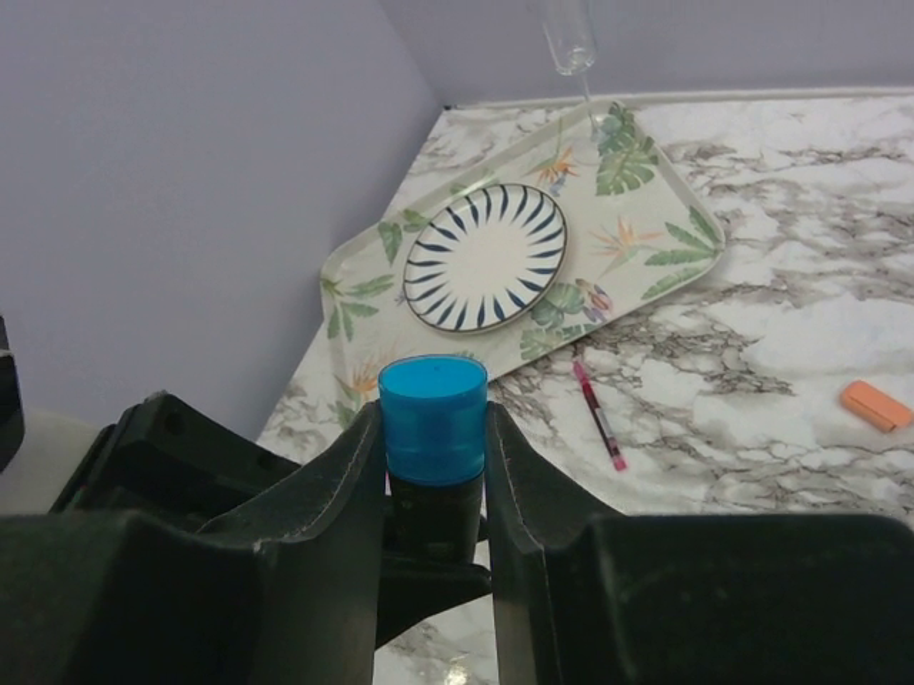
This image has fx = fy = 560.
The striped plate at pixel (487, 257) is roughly 20.3 cm across.
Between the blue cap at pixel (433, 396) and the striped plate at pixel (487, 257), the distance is 53.2 cm.
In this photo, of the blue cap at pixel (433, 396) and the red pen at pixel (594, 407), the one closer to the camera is the blue cap.
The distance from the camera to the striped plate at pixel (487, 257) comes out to 64.8 cm.
